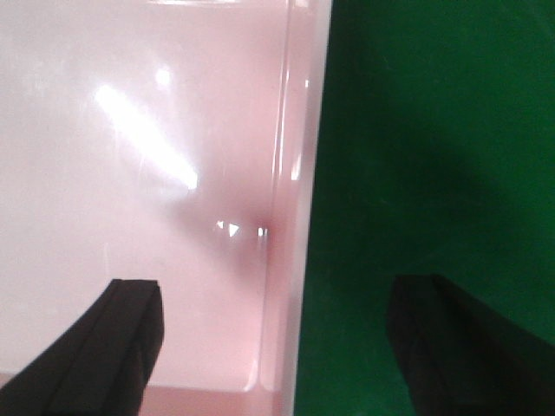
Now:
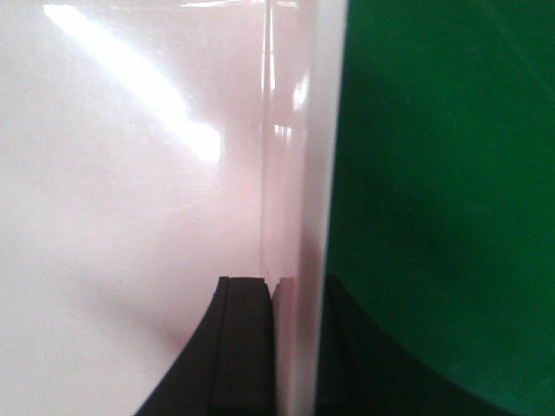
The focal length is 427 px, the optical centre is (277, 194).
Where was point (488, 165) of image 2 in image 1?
[495, 150]
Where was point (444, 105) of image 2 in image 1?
[446, 74]
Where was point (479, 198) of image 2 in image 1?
[481, 190]
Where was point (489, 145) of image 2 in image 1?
[498, 125]
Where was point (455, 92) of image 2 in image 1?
[461, 57]
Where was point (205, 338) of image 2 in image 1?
on the gripper
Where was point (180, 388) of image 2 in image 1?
on the gripper
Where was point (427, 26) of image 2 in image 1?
out of view
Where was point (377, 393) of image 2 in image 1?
on the gripper
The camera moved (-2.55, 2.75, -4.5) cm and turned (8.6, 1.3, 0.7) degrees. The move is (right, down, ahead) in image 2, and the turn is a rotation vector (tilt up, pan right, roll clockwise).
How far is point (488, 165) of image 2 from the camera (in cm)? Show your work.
Same point in image 1: (495, 150)
Lens distortion: small
Without the rotation = (495, 150) rotated by (-8.6, -1.3, -0.7) degrees = (482, 212)
Shift in y = 212 − 165 = 47 px
Pixels from centre = 212 − 194 = 18 px
Depth = (focal length × move down − pixels from centre × move ahead) / shift = (427 × 2.75 − 18 × (-4.5)) / 47 = (1174.25 − (-81)) / 47 = 1255.25 / 47 = 26.7 cm
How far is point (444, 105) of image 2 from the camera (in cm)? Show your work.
Same point in image 1: (446, 74)
Lens distortion: small
Without the rotation = (446, 74) rotated by (-8.6, -1.3, -0.7) degrees = (429, 140)
Shift in y = 140 − 105 = 35 px
Pixels from centre = 140 − 194 = -54 px
Depth = (focal length × move down − pixels from centre × move ahead) / shift = (427 × 2.75 − (-54) × (-4.5)) / 35 = (1174.25 − 243) / 35 = 931.25 / 35 = 26.6 cm
